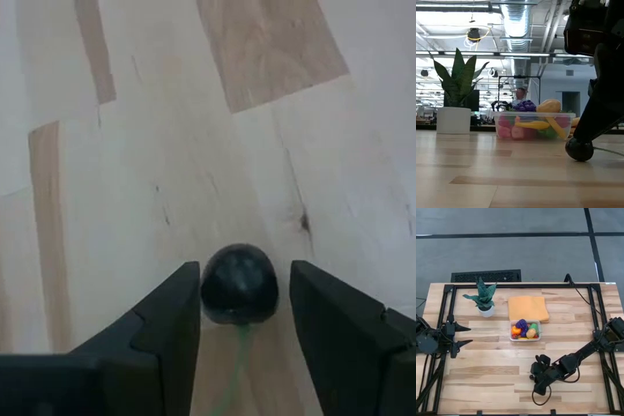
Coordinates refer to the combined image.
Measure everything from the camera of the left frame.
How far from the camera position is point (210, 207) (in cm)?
13.6

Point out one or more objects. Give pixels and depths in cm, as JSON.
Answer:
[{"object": "thin green stem", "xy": [243, 343], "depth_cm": 12.1}]

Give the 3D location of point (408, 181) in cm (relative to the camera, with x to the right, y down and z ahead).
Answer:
(6.6, -0.9, 12.3)

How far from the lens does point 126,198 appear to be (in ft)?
0.477

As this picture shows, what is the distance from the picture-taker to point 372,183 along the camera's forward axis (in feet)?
0.411

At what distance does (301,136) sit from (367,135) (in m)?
0.022

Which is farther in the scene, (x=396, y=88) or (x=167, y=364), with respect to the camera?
(x=396, y=88)

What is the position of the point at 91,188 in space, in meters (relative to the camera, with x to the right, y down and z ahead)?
(-0.046, -0.008, 0.150)

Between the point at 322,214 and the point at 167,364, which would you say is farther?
the point at 322,214

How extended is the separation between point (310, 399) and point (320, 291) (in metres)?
0.050

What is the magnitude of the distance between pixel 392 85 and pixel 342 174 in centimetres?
3.8

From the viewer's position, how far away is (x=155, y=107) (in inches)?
6.07

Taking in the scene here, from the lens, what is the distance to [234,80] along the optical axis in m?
0.149

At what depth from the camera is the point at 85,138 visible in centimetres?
15.8

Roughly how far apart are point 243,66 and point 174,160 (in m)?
0.047

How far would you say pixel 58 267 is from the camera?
144mm

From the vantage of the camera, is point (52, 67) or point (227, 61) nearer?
point (227, 61)

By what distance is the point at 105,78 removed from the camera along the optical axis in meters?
0.164
